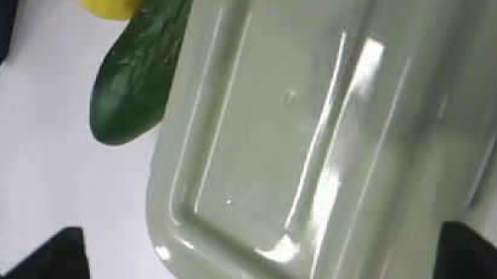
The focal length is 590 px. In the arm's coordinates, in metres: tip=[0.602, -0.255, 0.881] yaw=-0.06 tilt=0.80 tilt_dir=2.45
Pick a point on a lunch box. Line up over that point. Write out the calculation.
Lunch box: at (339, 113)
Where the gripper would land: (351, 241)
Gap right in the image ≈ -0.003 m
Gap up in the image ≈ 0.033 m
Image right, in the arm's axes = (cos(yaw), sin(yaw)) = (cos(-0.06), sin(-0.06)) = (0.998, -0.060)
Image up, in the arm's axes = (-sin(yaw), cos(yaw)) = (0.060, 0.998)
Move = gap right * image right + gap up * image up = -0.003 * (0.998, -0.060) + 0.033 * (0.060, 0.998) = (-0.001, 0.033) m
New position = tip + move = (0.602, -0.255) + (-0.001, 0.033) = (0.601, -0.222) m
Distance to move = sqrt((-0.001)^2 + 0.033^2) = 0.033 m
Lined up already (within 0.02 m)? 0.033 >= 0.02, so no
